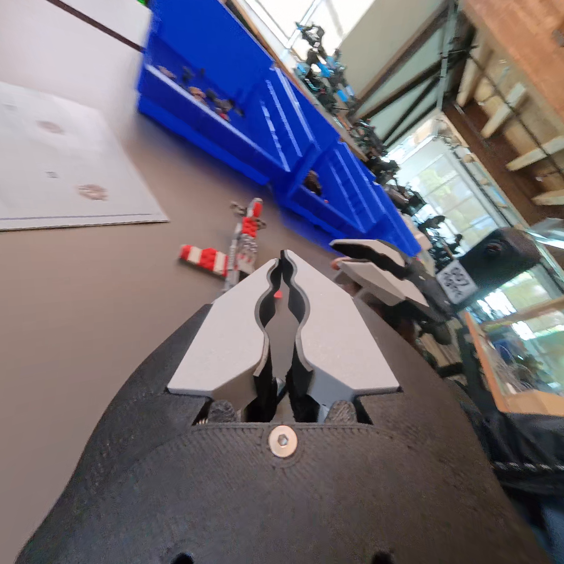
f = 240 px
Compute the depth difference, the blue bins at pixel (232, 100) minus the point at (146, 216).
Roughly 26.6 cm.
What is the range offset of the point at (544, 433) behind the point at (380, 250)?
Depth difference is 7.2 cm.
Need depth of the point at (131, 192) from the camera.
20.4 cm or so.
Which sits in front relative to the camera, the point at (562, 109) or the grey table at pixel (76, 305)?
The nearer one is the grey table at pixel (76, 305).
From this vantage point, how far off is the point at (68, 376)?
Close to 12.1 cm.
What's the distance to the point at (344, 354) from the camera position?
I'd say 7.4 cm.
What is the Euclidean distance between the grey table at pixel (76, 305) and the blue bins at pixel (232, 100)?
It's about 49.6 cm.
Distance between the point at (146, 216) and the point at (344, 354) please
Estimated: 20.1 cm.
